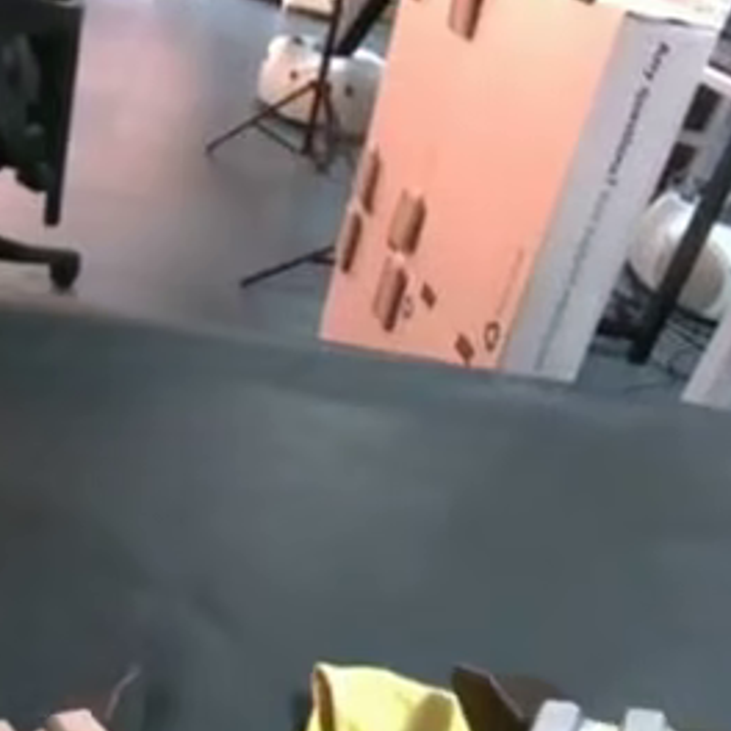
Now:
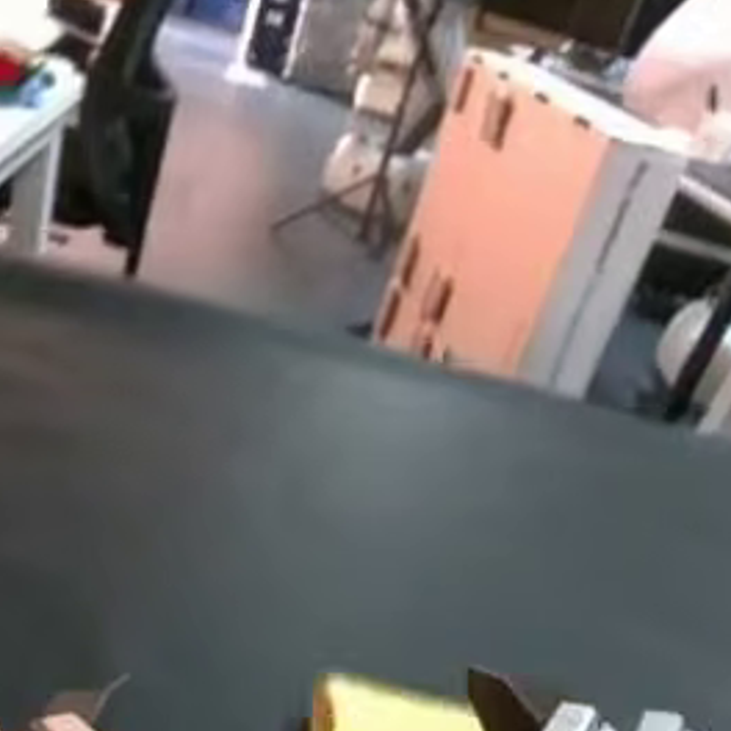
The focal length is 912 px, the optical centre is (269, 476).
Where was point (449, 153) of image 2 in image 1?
[407, 48]
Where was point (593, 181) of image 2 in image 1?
[604, 67]
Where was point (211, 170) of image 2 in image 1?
[134, 88]
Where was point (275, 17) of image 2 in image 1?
out of view
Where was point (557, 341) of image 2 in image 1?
[566, 268]
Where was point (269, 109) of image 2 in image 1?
[191, 15]
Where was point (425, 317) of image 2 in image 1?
[394, 245]
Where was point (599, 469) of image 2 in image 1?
out of view
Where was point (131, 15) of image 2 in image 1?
out of view
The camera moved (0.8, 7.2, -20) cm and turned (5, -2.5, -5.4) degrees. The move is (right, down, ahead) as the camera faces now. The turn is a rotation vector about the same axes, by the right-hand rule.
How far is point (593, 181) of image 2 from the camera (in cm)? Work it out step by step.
Match in image 1: (604, 67)
Lens distortion: small
Corrected for the turn = (604, 67) rotated by (-5, 2.5, 5.4) degrees = (671, 187)
Shift in x = 671 - 593 = 78 px
Pixels from centre = 671 - 269 = 402 px
Depth = (focal length * move right - pixels from centre * move ahead) / shift = (912 * 0.8 - 402 * (-20)) / 78 = (729.6 - (-8040)) / 78 = 8769.6 / 78 = 112.4 cm
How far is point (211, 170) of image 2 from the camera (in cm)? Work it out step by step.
Match in image 1: (134, 88)
Lens distortion: small
Corrected for the turn = (134, 88) rotated by (-5, 2.5, 5.4) degrees = (210, 172)
Shift in y = 172 - 170 = 2 px, too small to triangulate
Estimated depth: about 370.7 cm
